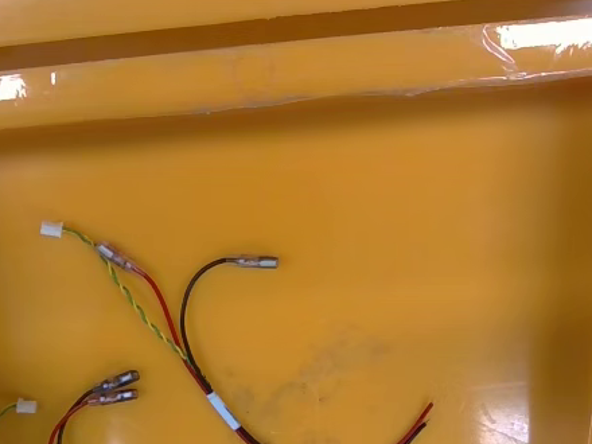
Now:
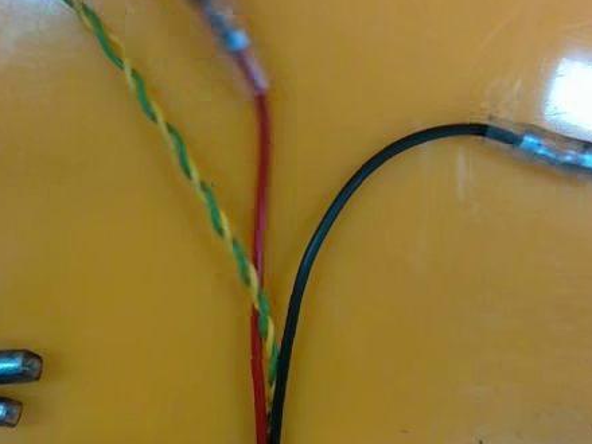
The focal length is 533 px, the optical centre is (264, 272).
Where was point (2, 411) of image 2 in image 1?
[130, 394]
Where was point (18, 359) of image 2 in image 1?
[129, 374]
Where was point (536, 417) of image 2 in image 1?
[328, 330]
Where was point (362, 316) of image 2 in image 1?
[245, 317]
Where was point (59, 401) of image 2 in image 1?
[149, 384]
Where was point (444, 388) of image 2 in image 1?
[287, 331]
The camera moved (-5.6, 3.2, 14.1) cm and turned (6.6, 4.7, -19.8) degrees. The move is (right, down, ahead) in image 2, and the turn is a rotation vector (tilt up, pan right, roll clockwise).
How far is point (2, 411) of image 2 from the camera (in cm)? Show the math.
Match in image 1: (130, 394)
Lens distortion: small
Corrected for the turn = (130, 394) rotated by (-6.6, -4.7, 19.8) degrees = (32, 400)
Shift in x = 32 - 2 = 30 px
Pixels from centre = 32 - 264 = -232 px
Depth = (focal length * move right - pixels from centre * move ahead) / shift = (533 * (-5.6) - (-232) * 14.1) / 30 = (-2984.8 - (-3271.2)) / 30 = 286.4 / 30 = 9.5 cm
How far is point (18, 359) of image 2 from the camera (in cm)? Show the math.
Match in image 1: (129, 374)
Lens distortion: small
Corrected for the turn = (129, 374) rotated by (-6.6, -4.7, 19.8) degrees = (39, 379)
Shift in x = 39 - 18 = 21 px
Pixels from centre = 39 - 264 = -225 px
Depth = (focal length * move right - pixels from centre * move ahead) / shift = (533 * (-5.6) - (-225) * 14.1) / 21 = (-2984.8 - (-3172.5)) / 21 = 187.7 / 21 = 8.9 cm
